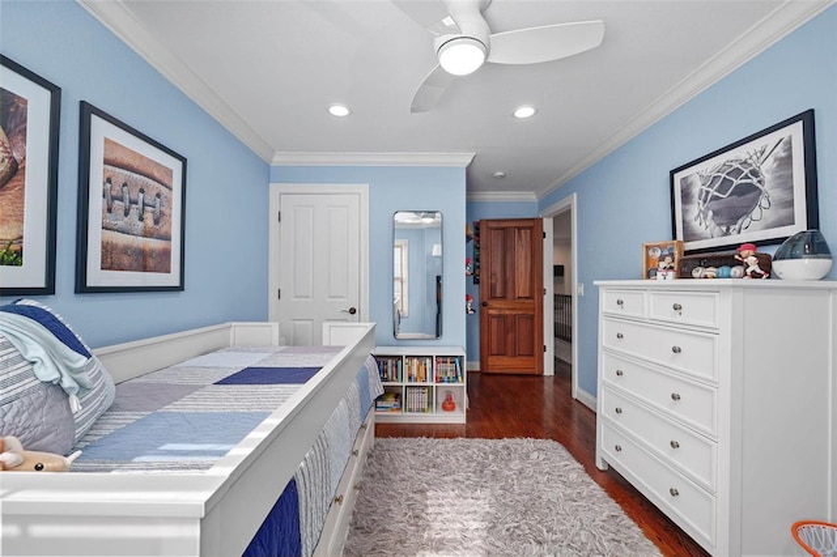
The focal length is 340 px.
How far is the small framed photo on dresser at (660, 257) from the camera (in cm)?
205.3
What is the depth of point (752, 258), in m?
1.49
